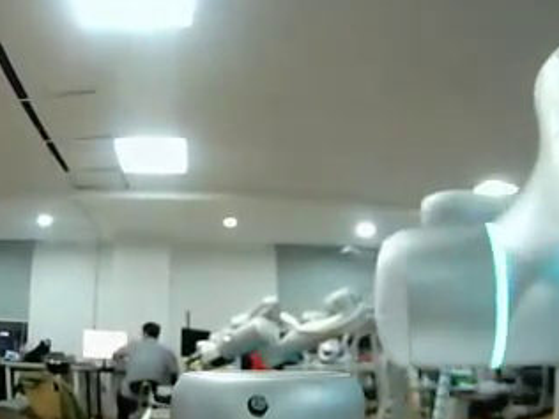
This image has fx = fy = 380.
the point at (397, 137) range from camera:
2.96 meters
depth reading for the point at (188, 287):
4.52 meters
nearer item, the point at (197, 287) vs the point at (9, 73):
The point at (9, 73)
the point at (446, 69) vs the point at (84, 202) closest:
The point at (446, 69)
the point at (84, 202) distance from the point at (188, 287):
1.68 meters
